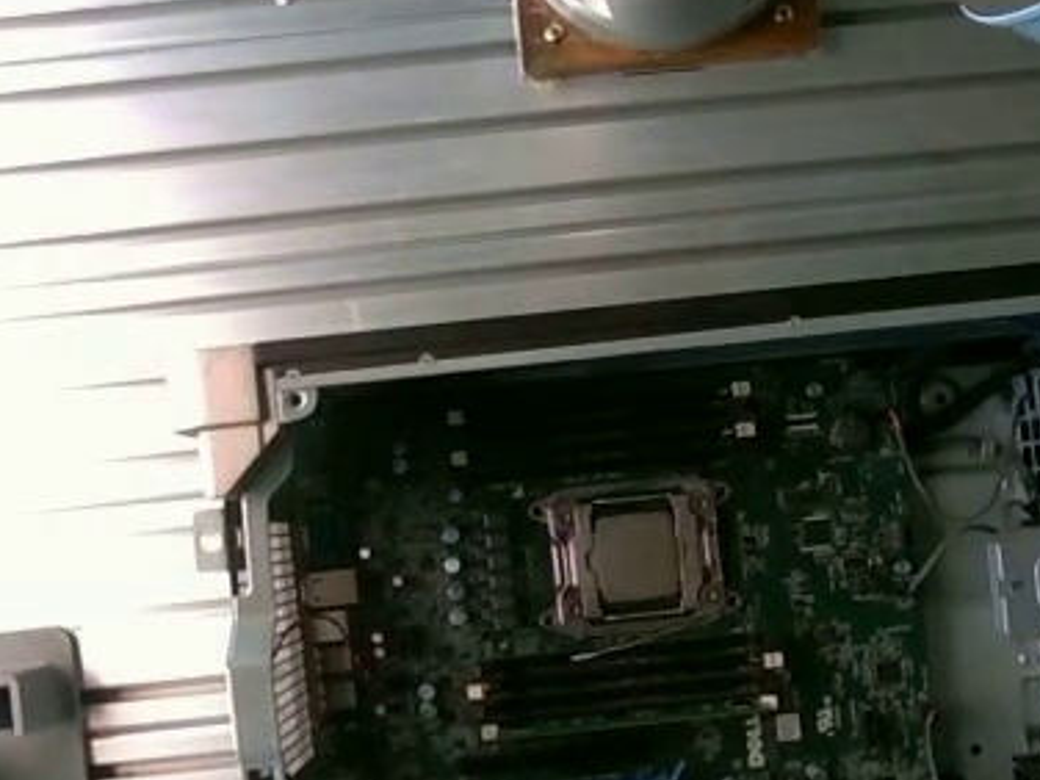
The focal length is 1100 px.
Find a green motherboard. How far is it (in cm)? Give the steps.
Position in the image: (629, 618)
Edges: (330, 705), (921, 639)
Size in the image = sqrt((921 - 330)**2 + (705 - 639)**2) = 595 px
Actual size ~ 30.0 cm
Distance from the camera = focal length * actual size / size in the image = 1100 * 30.0 / 595 = 55.5 cm
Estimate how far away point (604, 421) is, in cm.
55.4
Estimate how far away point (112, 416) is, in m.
0.569
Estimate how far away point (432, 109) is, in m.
0.574
